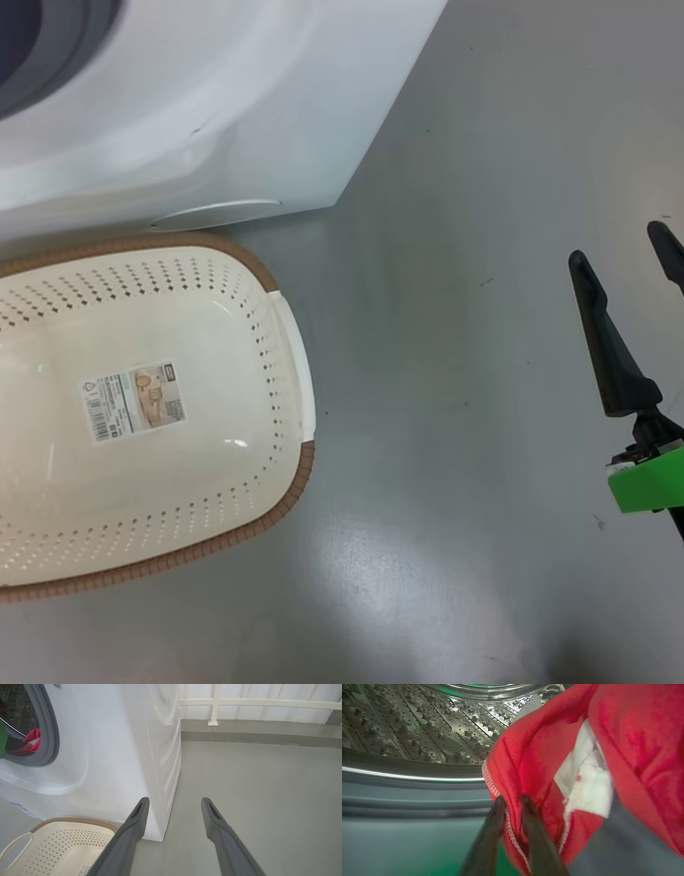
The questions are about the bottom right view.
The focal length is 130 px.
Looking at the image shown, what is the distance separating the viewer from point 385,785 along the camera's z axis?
105mm

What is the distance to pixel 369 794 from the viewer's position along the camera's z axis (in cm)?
9.9

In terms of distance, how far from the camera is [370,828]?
0.09 metres
